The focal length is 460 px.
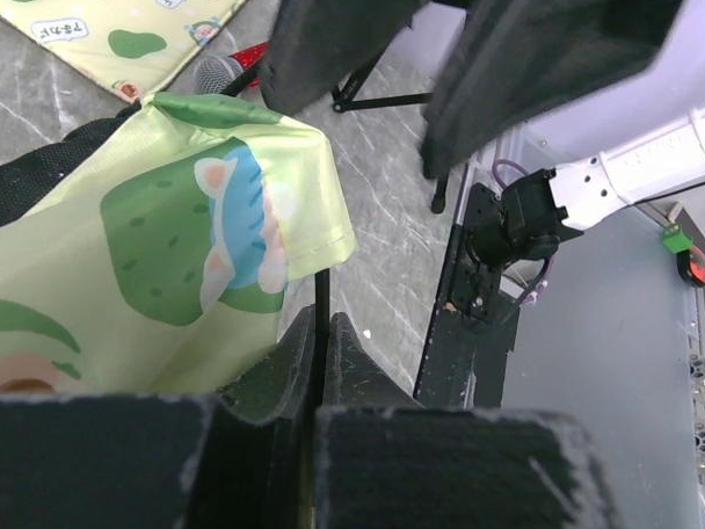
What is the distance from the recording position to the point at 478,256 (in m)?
0.590

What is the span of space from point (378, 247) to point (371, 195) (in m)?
0.069

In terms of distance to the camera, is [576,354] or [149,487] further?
[576,354]

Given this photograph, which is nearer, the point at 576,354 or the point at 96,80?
the point at 96,80

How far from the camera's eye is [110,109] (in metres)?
0.444

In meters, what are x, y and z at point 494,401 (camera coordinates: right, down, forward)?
(0.168, 0.163, 0.537)

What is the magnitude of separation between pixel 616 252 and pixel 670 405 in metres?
0.253

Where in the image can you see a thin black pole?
[321,290]

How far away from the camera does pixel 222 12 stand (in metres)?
0.535

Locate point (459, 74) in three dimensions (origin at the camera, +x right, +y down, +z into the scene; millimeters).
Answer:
(19, -34, 82)

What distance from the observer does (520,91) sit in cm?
9.8

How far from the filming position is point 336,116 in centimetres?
57.9

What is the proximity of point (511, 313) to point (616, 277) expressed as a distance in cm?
31.2

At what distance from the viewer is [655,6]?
11.0cm

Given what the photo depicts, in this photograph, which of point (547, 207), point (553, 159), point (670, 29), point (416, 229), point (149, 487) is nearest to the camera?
point (149, 487)

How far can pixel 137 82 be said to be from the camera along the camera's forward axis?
1.488 ft

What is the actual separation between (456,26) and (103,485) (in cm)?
75.5

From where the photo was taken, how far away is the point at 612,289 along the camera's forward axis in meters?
0.728
